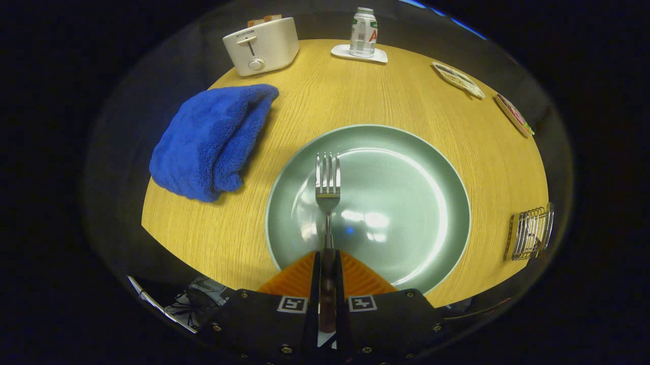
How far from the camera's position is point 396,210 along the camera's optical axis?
15.7cm

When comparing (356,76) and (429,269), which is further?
(356,76)

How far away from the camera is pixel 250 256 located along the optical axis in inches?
5.63

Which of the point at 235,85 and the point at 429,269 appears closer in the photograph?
the point at 429,269

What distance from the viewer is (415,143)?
157 millimetres

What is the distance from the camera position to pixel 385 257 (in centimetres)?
14.2

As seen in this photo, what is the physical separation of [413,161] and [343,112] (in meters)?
0.120

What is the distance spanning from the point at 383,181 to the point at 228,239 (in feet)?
0.612

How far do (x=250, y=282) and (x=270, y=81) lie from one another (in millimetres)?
368

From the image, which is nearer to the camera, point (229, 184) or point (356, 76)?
point (229, 184)

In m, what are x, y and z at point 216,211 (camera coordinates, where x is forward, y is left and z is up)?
(0.159, 0.135, -0.036)

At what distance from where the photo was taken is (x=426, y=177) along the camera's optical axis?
0.162 meters

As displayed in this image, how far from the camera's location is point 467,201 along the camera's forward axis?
0.128 metres

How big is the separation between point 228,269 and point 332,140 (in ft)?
0.670

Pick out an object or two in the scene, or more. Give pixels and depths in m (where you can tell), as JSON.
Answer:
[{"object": "can", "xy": [363, 31]}, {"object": "fork", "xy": [328, 190], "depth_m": 0.150}, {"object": "wire cutlery holder", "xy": [530, 233]}, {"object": "green plate", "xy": [406, 203], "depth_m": 0.158}, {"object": "white toaster", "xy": [261, 45]}, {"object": "folded blue towel", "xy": [210, 142], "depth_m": 0.120}]

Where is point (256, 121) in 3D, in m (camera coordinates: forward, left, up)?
(0.154, 0.080, 0.081)

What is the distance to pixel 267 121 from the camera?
20.0 centimetres

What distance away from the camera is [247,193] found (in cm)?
16.7
